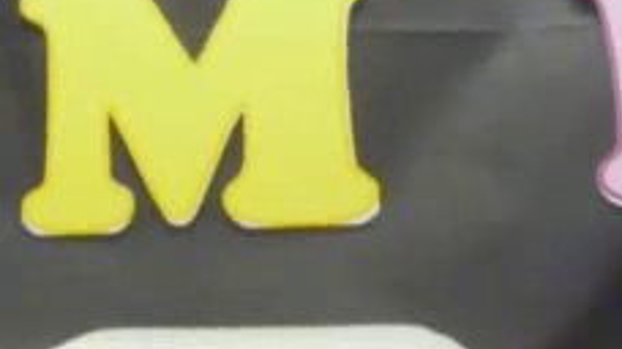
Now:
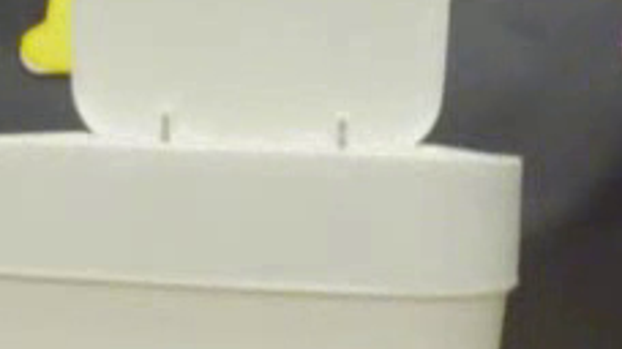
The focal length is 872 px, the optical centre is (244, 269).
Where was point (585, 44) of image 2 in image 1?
[560, 176]
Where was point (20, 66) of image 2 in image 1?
[23, 229]
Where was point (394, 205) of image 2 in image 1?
out of view
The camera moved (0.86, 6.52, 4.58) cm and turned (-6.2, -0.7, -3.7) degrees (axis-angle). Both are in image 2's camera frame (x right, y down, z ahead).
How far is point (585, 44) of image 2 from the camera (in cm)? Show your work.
In image 1: (560, 176)
Lens distortion: too large to triangulate
Estimated depth ≈ 71.4 cm
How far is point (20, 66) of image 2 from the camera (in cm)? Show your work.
In image 1: (23, 229)
Lens distortion: too large to triangulate
Estimated depth ≈ 79.6 cm
